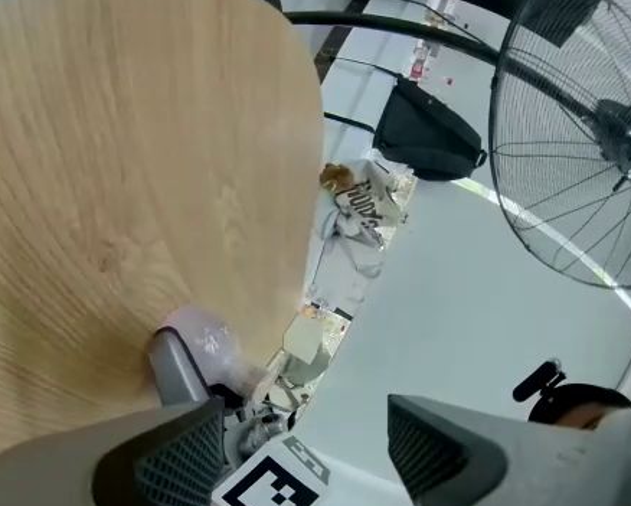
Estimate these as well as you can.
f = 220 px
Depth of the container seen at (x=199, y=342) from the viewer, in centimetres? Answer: 16.4 cm
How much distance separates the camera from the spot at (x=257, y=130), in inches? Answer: 7.3 in
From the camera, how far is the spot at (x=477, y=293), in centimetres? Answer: 88.8 cm
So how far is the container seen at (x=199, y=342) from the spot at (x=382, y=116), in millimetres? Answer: 1046 mm
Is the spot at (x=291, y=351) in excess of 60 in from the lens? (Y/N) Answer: N
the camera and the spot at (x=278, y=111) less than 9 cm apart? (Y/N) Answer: N
